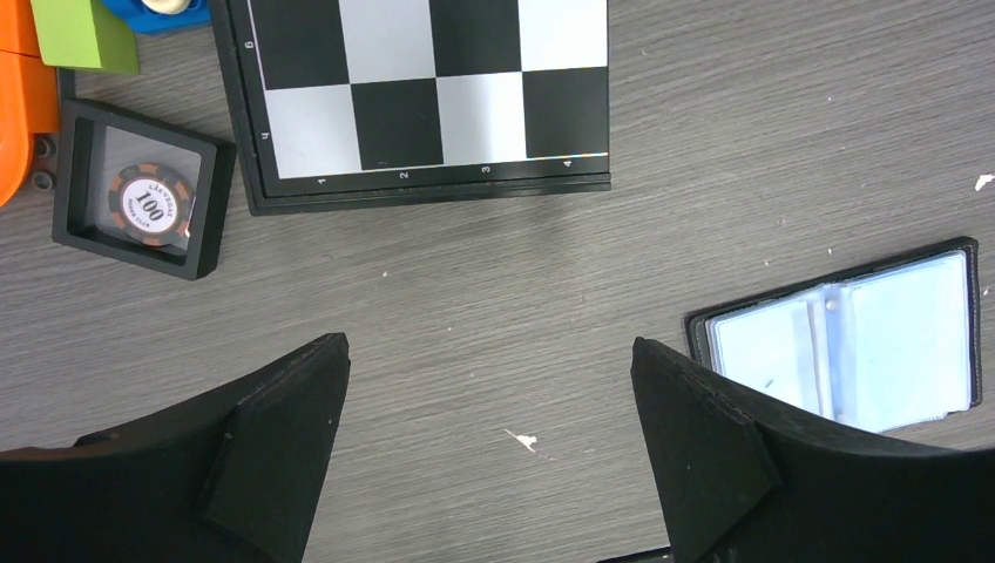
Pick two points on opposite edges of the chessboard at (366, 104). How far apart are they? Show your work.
Physical size ≈ 15.7 cm
Opposite edges: (230, 106), (608, 102)
Size in pixels = sqrt((608 - 230)^2 + (106 - 102)^2) = 378 px
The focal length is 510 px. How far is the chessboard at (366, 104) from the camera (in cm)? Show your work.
Depth = focal length * physical size / size in pixels = 510 * 15.7 / 378 = 21.2 cm
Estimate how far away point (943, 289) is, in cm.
26.8
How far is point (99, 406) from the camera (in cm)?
28.8
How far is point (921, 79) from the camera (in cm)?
24.8
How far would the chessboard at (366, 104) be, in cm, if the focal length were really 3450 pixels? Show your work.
Depth = focal length * physical size / size in pixels = 3450 * 15.7 / 378 = 143.3 cm
